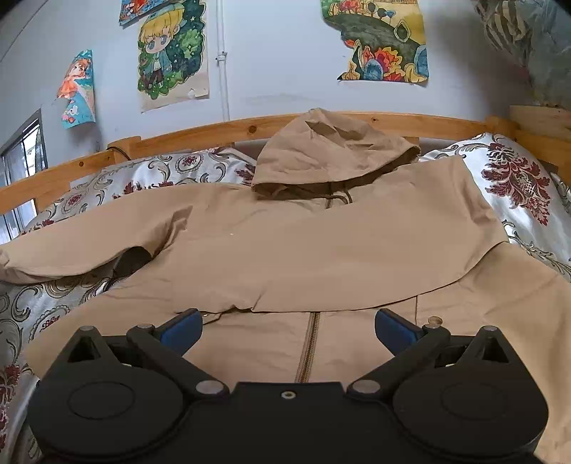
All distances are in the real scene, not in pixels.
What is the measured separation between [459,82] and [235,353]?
0.76 meters

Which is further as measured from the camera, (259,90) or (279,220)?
(259,90)

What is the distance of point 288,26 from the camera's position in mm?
515

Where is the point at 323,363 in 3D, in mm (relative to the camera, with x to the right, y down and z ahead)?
(29, 100, 210)

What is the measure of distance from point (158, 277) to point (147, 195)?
20.5cm

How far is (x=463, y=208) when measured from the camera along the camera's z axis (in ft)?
1.10

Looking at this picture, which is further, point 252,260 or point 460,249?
point 252,260

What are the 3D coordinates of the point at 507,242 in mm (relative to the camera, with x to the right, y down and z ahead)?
(258, -5, 237)

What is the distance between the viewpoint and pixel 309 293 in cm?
30.4

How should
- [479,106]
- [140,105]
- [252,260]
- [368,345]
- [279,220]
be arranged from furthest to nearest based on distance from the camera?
[140,105] → [479,106] → [279,220] → [252,260] → [368,345]

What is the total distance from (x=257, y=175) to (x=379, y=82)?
0.40 meters

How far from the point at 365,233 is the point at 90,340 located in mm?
352

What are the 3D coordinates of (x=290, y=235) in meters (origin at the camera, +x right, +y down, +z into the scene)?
(0.002, -0.016, 0.402)

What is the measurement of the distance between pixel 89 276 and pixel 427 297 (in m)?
0.46

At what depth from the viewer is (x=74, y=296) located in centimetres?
28.5

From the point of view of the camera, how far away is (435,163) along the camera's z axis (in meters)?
0.40

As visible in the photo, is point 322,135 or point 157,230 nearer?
point 157,230

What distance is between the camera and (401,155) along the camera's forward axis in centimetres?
45.8

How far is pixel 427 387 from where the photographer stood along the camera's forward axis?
0.05m

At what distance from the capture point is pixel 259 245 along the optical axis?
39.6 cm

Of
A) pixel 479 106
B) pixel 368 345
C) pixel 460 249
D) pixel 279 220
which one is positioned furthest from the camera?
pixel 479 106

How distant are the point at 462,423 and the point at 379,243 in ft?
1.08

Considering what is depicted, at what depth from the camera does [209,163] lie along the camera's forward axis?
1.896 ft
